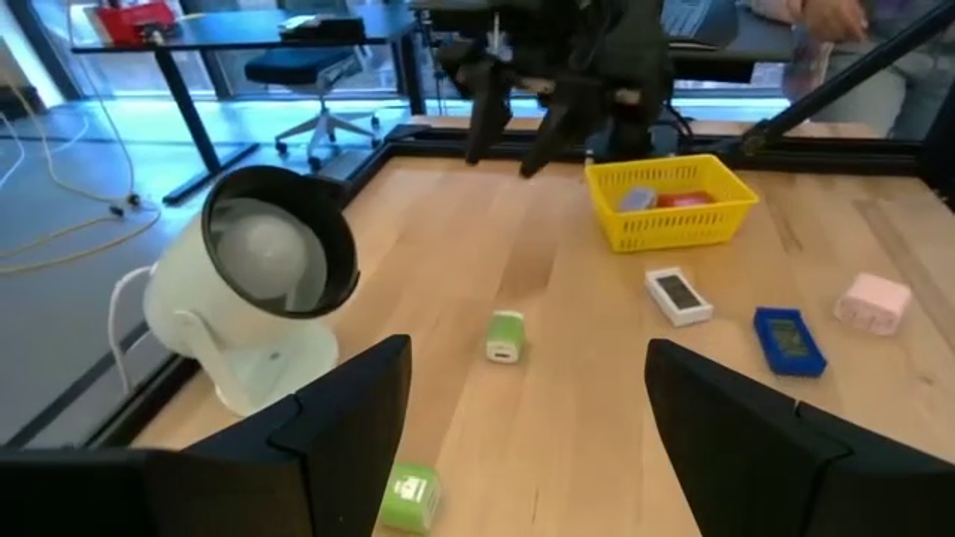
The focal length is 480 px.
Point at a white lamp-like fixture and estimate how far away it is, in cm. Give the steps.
Pixel: (254, 273)
Opposite edges: (196, 356), (338, 210)
Span in pixels = sqrt((338 - 196)**2 + (356 - 210)**2) = 204 px
Actual span ~ 14.1 cm
Distance from the camera = focal length * actual span / span in pixels = 480 * 14.1 / 204 = 33.2 cm
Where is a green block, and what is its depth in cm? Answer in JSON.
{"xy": [412, 492], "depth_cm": 29.0}
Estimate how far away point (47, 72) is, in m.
3.936
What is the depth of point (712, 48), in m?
0.856
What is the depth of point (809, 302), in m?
0.438
